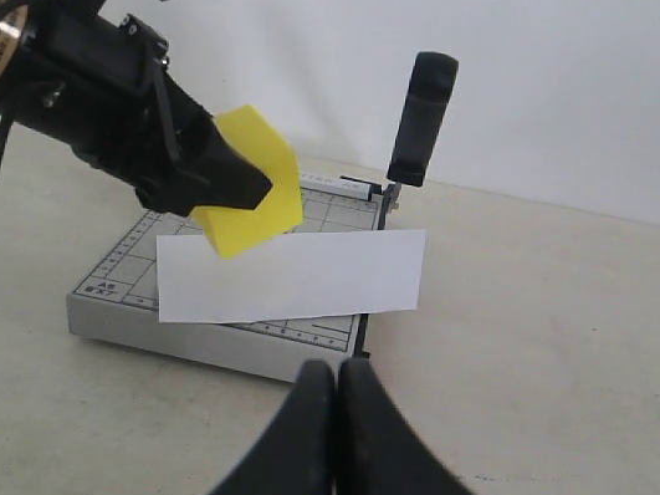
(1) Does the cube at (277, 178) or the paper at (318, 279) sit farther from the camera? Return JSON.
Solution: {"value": "paper"}
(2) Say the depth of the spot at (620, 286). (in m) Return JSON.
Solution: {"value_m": 0.542}
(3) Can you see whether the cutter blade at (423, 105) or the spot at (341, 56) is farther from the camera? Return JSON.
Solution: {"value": "spot at (341, 56)"}
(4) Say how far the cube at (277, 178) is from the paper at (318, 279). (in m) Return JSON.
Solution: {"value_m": 0.096}
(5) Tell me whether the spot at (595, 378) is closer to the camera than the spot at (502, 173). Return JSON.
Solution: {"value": true}
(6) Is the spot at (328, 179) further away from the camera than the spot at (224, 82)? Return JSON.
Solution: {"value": false}
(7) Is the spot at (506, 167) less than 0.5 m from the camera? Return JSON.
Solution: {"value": false}
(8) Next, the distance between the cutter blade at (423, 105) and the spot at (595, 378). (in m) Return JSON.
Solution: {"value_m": 0.282}
